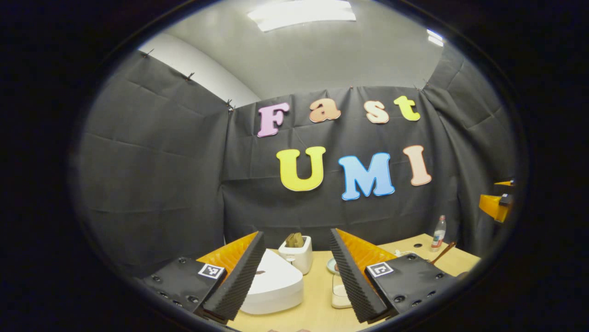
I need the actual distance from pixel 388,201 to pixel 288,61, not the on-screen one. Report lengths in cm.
257.8
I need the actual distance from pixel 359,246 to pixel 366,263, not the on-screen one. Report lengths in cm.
2.7
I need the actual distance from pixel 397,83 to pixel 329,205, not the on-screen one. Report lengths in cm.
273.8
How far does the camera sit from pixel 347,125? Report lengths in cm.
94.1
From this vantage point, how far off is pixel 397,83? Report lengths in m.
1.759
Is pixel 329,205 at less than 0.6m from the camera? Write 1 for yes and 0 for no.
0
